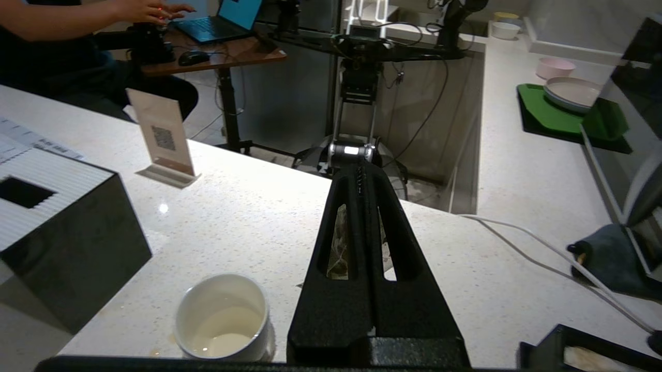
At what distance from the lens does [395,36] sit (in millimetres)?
1315

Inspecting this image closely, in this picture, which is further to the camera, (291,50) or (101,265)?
(291,50)

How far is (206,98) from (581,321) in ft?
8.718

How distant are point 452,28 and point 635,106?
77.8cm

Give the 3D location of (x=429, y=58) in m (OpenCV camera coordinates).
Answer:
(0.390, -0.526, 1.370)

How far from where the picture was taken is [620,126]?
0.647 meters

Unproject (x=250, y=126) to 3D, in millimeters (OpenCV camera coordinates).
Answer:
(-501, -359, 2019)

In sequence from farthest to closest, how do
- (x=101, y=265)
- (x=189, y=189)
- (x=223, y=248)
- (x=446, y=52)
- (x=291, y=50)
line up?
(x=291, y=50), (x=446, y=52), (x=189, y=189), (x=223, y=248), (x=101, y=265)

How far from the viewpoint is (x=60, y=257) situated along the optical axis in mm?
355

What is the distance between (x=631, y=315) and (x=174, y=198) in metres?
0.714

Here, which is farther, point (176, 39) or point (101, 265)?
point (176, 39)

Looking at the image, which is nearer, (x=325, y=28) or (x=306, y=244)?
(x=306, y=244)

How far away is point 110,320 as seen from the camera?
41.1cm

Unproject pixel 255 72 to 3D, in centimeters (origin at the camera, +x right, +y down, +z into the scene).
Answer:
(-40.8, -59.7, 175.1)

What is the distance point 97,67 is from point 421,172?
152.4cm

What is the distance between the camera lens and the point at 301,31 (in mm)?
1407

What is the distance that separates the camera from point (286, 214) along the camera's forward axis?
565mm

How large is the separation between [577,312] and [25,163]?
73.5 centimetres

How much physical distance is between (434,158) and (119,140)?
1.448m

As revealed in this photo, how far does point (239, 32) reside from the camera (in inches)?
55.60

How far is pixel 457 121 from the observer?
1596 millimetres

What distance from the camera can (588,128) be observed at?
77.0 cm

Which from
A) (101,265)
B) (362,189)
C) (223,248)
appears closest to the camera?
(362,189)
